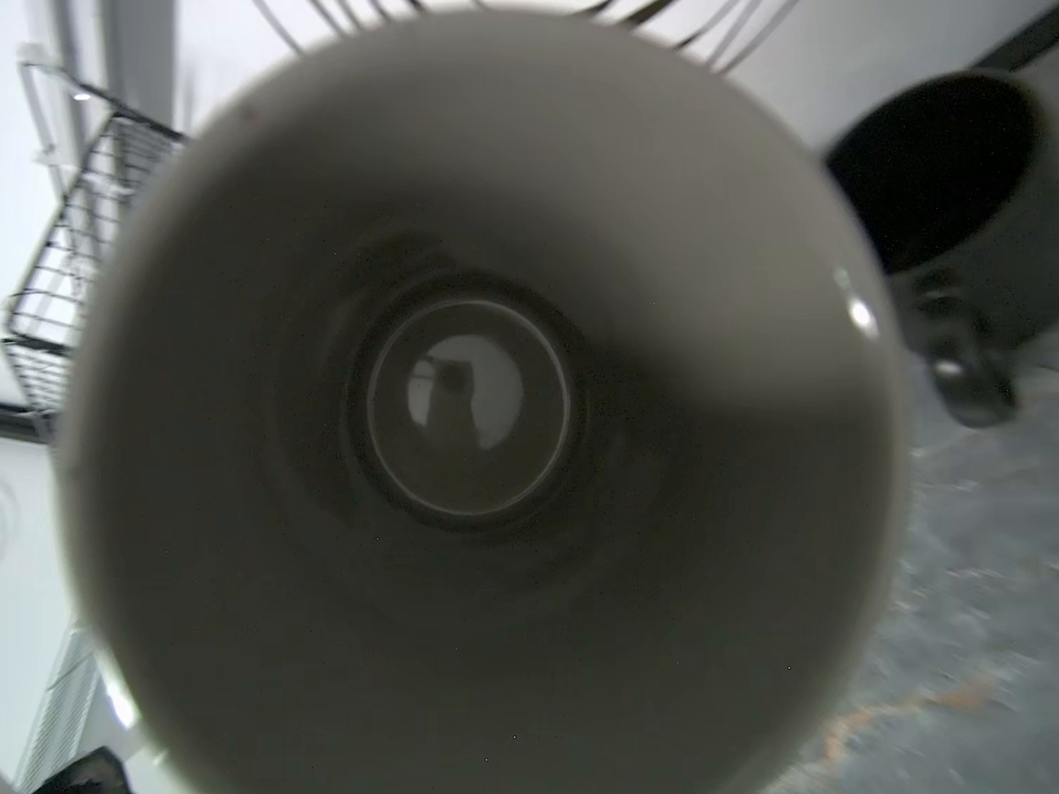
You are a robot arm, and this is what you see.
1. The mug at <950, 171> or the handle at <969, 374>, farther from camera?
the mug
2. How long is the handle at <969, 374> please?
5.9cm
3. Determine the distance from the handle at <969, 374> to the mug at <950, 171>.
10.6cm
